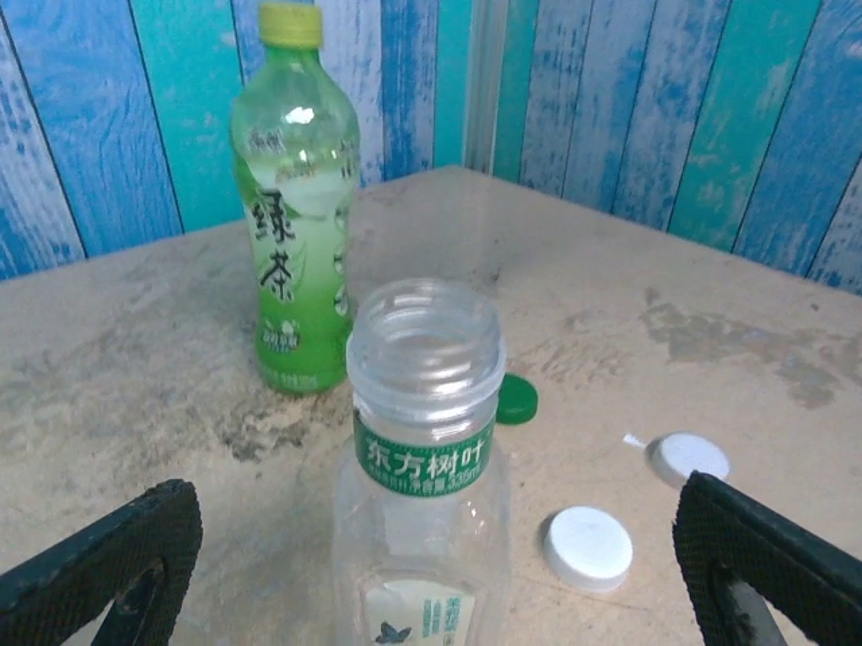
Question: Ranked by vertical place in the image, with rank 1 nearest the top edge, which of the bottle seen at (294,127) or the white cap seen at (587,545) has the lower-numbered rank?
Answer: the bottle

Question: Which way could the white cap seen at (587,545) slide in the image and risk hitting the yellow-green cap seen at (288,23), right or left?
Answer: left

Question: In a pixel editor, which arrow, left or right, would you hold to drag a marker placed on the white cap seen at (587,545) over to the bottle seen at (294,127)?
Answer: left

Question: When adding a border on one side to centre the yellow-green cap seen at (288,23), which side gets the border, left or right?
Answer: left

